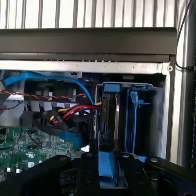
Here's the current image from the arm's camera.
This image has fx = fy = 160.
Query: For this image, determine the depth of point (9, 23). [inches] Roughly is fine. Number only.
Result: 14
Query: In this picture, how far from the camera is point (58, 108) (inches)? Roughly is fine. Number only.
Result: 6
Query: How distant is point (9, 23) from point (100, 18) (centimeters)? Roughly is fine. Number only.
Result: 21
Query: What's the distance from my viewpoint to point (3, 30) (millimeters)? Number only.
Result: 177
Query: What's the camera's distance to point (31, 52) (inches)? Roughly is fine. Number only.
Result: 7
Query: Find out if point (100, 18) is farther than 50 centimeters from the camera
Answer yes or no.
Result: no
